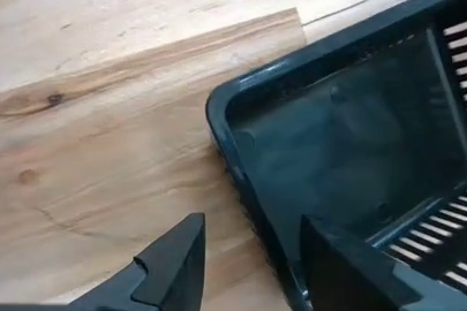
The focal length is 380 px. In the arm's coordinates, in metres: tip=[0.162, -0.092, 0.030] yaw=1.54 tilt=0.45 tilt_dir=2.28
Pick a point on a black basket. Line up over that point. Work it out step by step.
Black basket: pixel (404, 134)
Where the gripper would land: (258, 231)
Gap right in the picture ~ 0.099 m
Gap up in the picture ~ 0.031 m
Picture right, in the arm's axes = (cos(yaw), sin(yaw)) = (cos(1.54), sin(1.54)) = (0.031, 1.000)
Picture up, in the arm's axes = (-sin(yaw), cos(yaw)) = (-1.000, 0.031)
Move = gap right * picture right + gap up * picture up = 0.099 * (0.031, 1.000) + 0.031 * (-1.000, 0.031) = (-0.028, 0.100) m
Goal = tip + move = (0.162, -0.092) + (-0.028, 0.100) = (0.134, 0.008) m
Length of the move = sqrt((-0.028)**2 + 0.100**2) = 0.104 m
Lined up before moving (within 0.02 m)? 0.104 >= 0.02, so no
